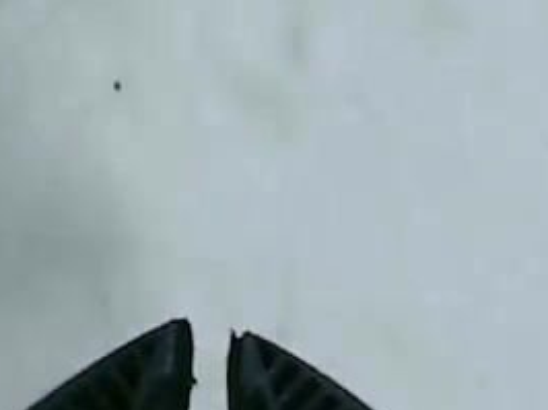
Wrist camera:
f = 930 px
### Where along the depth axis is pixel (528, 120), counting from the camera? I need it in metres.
0.167 metres

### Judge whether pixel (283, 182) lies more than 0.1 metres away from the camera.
yes

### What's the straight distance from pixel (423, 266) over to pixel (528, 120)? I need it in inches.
1.3 inches

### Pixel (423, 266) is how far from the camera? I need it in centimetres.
16.9 centimetres

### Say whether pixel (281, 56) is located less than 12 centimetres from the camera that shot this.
no

